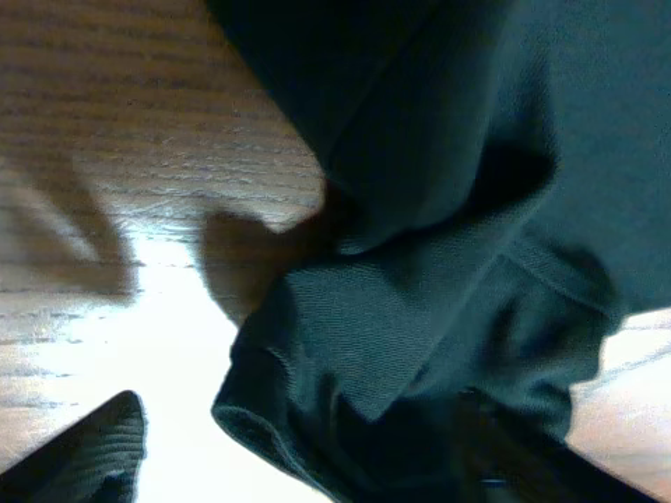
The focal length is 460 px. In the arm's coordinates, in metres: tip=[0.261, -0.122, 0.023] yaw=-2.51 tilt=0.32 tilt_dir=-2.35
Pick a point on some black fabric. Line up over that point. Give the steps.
Black fabric: at (517, 125)
Where the gripper would land: (294, 412)
Gap right in the image ≈ 0.071 m
Gap up in the image ≈ 0.053 m
Image right, in the arm's axes = (cos(yaw), sin(yaw)) = (cos(-2.51), sin(-2.51)) = (-0.807, -0.590)
Image up, in the arm's axes = (-sin(yaw), cos(yaw)) = (0.590, -0.807)
Move = gap right * image right + gap up * image up = 0.071 * (-0.807, -0.590) + 0.053 * (0.590, -0.807) = (-0.026, -0.085) m
New position = tip + move = (0.261, -0.122) + (-0.026, -0.085) = (0.235, -0.207) m
Length of the move = sqrt((-0.026)^2 + (-0.085)^2) = 0.089 m
Lined up already (within 0.02 m)? 0.089 >= 0.02, so no
